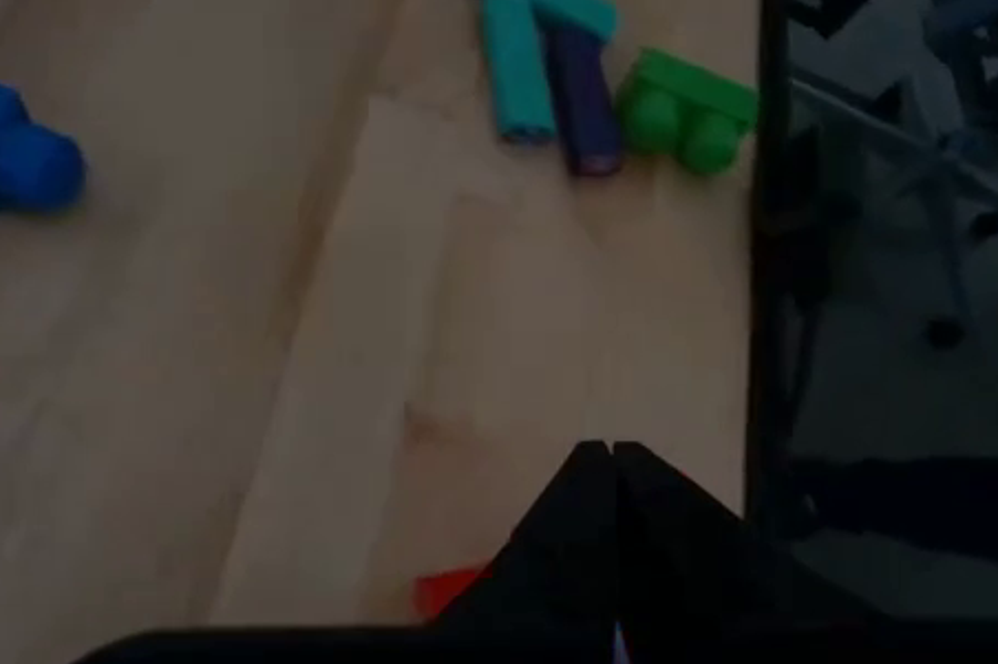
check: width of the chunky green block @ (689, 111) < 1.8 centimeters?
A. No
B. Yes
A
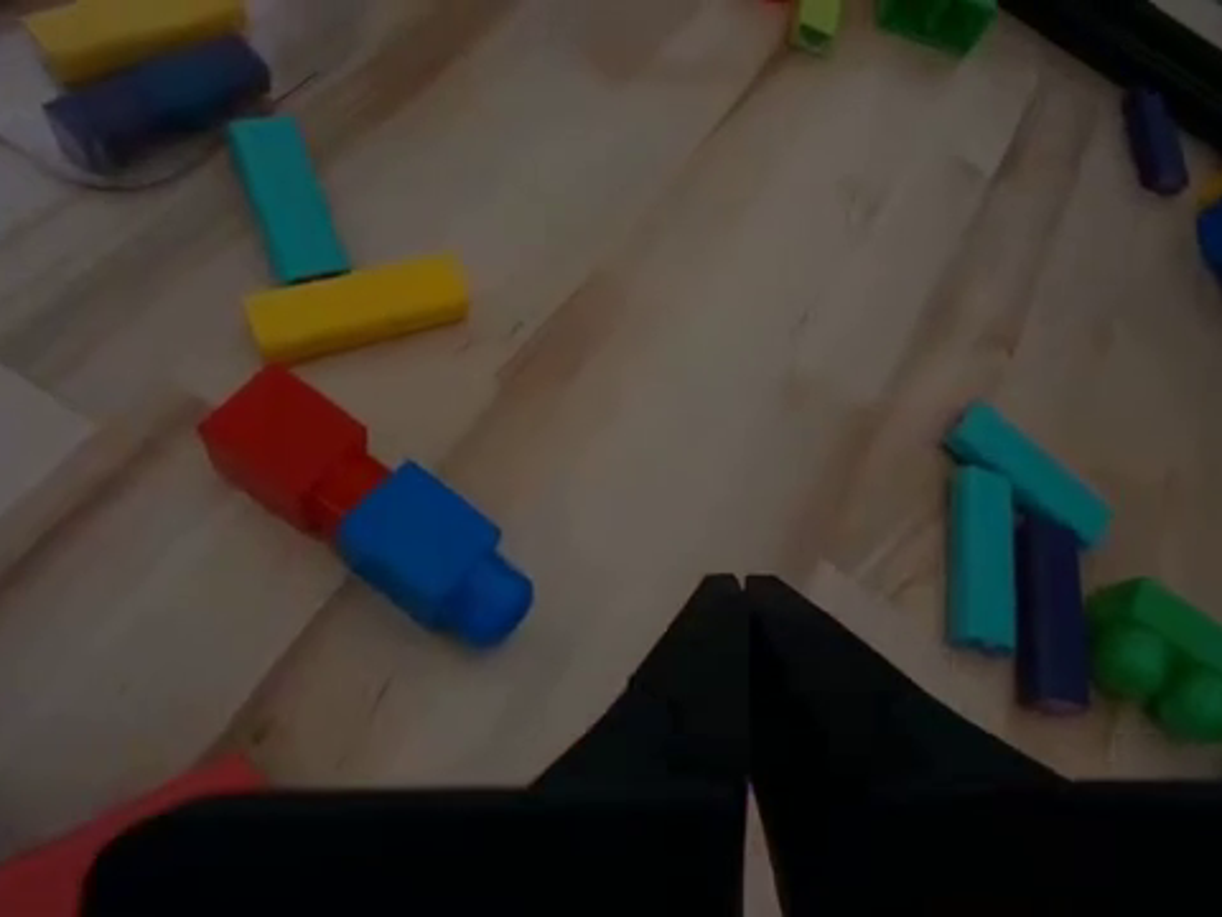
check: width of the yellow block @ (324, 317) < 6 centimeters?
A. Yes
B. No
A
